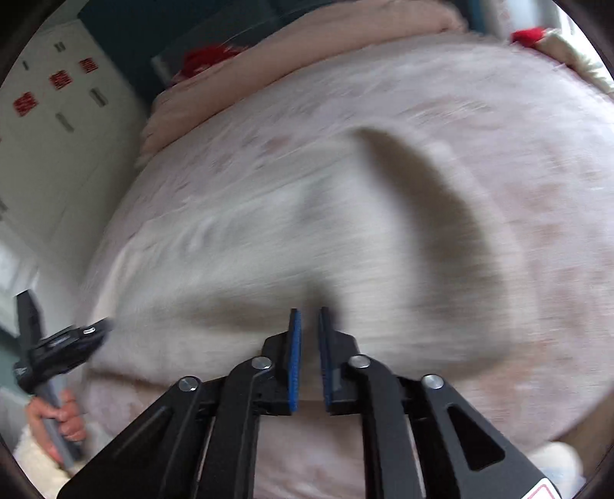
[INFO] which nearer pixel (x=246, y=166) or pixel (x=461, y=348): pixel (x=461, y=348)
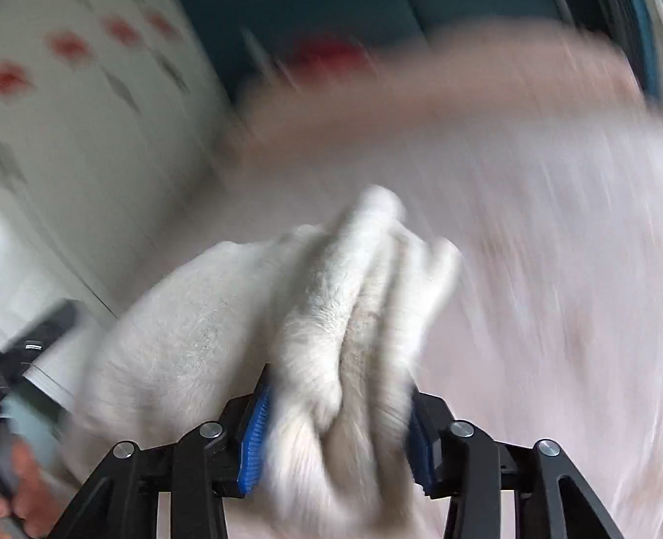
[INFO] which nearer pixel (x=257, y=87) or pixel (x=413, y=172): pixel (x=413, y=172)
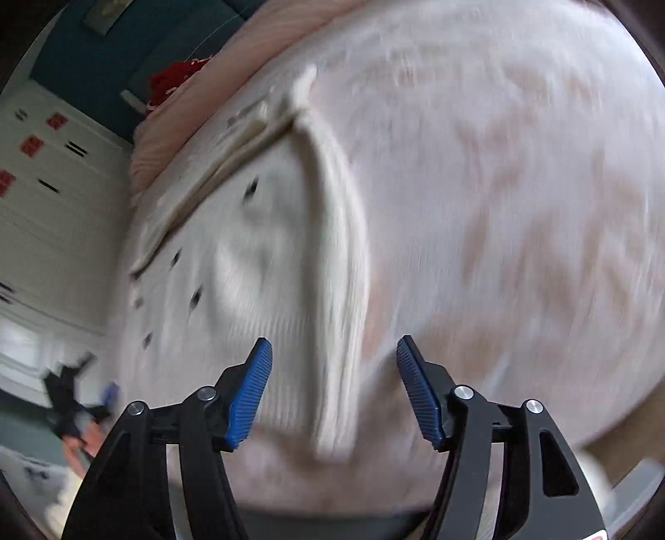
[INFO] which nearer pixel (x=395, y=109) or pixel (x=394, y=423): pixel (x=394, y=423)
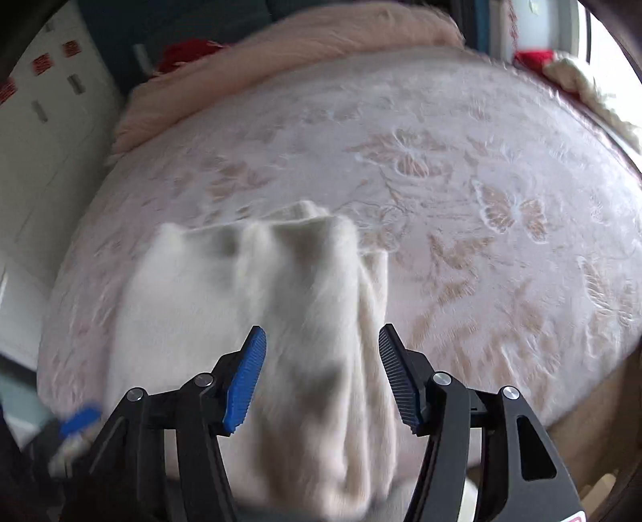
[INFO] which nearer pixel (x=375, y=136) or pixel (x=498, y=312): pixel (x=498, y=312)
